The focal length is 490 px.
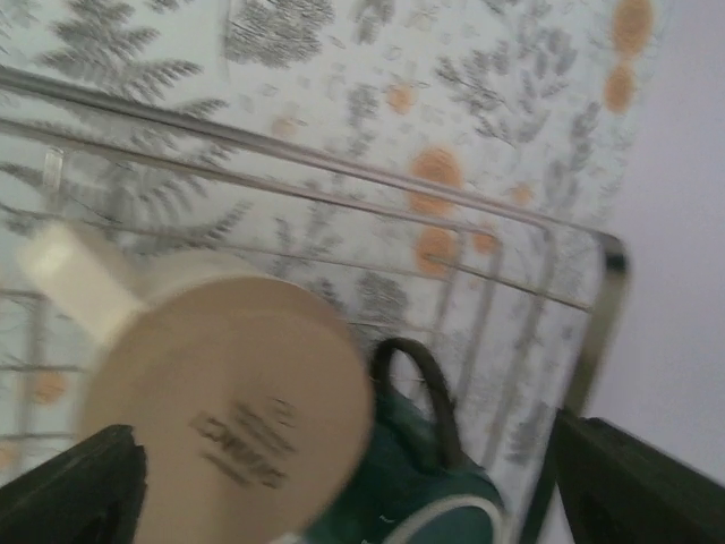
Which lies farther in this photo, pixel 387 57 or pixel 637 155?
pixel 637 155

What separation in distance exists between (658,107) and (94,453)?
38.4cm

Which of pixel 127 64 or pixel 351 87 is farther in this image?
pixel 351 87

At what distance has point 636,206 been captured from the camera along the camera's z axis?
344 mm

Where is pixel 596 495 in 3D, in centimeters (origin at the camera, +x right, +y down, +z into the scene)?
(4.1, 4.0, 8.6)

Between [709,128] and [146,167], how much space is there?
1.075ft

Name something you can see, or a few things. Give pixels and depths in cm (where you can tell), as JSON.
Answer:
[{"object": "dish rack", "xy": [597, 330], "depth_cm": 21.0}, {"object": "dark green mug", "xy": [409, 487], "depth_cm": 18.7}, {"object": "cream mug", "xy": [229, 397], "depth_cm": 13.8}, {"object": "green handle", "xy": [409, 374]}]

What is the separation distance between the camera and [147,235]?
21.7 cm

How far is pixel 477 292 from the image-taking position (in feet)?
1.047

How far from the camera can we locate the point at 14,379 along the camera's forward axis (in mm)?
206

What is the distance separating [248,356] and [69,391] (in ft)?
0.435

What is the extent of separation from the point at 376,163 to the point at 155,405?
17.5cm

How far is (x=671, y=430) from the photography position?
0.309m

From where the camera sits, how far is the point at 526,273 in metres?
0.335

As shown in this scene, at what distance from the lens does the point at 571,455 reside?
96mm

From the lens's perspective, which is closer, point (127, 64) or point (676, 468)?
point (676, 468)

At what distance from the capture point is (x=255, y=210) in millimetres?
237

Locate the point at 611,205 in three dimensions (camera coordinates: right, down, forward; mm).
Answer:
(181, -48, 358)
